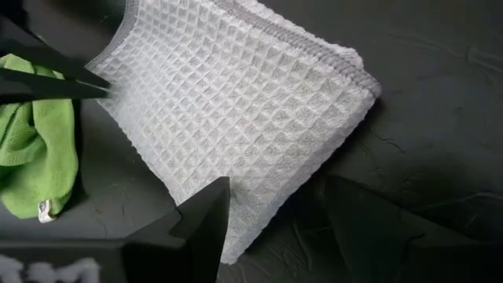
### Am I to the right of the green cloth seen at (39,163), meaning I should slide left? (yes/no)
Yes.

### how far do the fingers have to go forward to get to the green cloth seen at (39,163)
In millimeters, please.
134 mm.

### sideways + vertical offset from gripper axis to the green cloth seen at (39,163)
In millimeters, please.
Left by 225 mm and down by 54 mm.

